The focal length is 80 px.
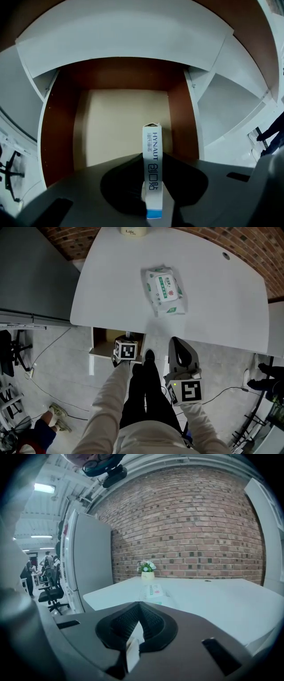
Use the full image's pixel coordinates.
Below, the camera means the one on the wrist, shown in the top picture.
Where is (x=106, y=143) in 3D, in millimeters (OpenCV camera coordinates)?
(-96, 78, 193)

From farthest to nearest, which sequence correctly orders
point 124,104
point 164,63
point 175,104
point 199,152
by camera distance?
point 124,104 > point 175,104 > point 164,63 > point 199,152

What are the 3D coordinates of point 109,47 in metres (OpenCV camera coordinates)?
(-0.039, -0.078, 0.075)

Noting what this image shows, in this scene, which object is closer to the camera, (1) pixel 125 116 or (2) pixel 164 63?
(2) pixel 164 63

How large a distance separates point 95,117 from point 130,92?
0.417 feet

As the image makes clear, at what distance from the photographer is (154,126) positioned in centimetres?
9.2

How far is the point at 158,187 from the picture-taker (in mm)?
76

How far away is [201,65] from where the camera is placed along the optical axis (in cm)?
8.8

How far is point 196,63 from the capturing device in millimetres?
87

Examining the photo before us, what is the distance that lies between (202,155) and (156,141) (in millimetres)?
91

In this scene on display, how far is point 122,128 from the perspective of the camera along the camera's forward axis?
0.204 m

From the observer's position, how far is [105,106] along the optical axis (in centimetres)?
22.0

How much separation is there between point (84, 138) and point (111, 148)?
85 mm

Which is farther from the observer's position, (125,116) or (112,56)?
(125,116)

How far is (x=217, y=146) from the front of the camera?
19.80 inches

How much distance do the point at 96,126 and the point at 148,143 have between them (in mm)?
178

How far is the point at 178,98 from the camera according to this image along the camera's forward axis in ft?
0.557
